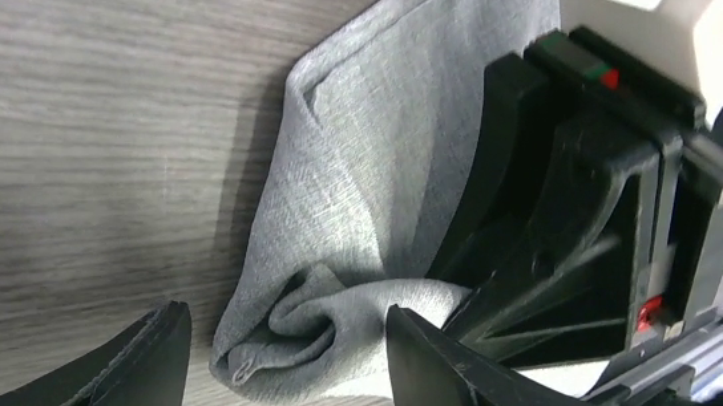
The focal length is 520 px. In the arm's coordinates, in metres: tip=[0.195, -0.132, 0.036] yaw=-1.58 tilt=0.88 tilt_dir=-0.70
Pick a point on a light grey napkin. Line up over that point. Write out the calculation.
Light grey napkin: pixel (382, 108)
Spot straight below the gripper: (253, 297)
Gap right in the picture ≈ 0.060 m
Gap up in the picture ≈ 0.059 m
Picture right, in the arm's axes = (cos(yaw), sin(yaw)) = (cos(-1.58), sin(-1.58)) = (-0.009, -1.000)
Picture up, in the arm's axes = (-sin(yaw), cos(yaw)) = (1.000, -0.009)
Move = gap right × picture right + gap up × picture up = 0.060 × (-0.009, -1.000) + 0.059 × (1.000, -0.009) = (0.058, -0.061) m
Goal = tip + move = (0.195, -0.132) + (0.058, -0.061) = (0.253, -0.193) m
Length of the move = √(0.058² + (-0.061)²) = 0.084 m
Lined up before moving (within 0.02 m)? 0.084 ≥ 0.02, so no
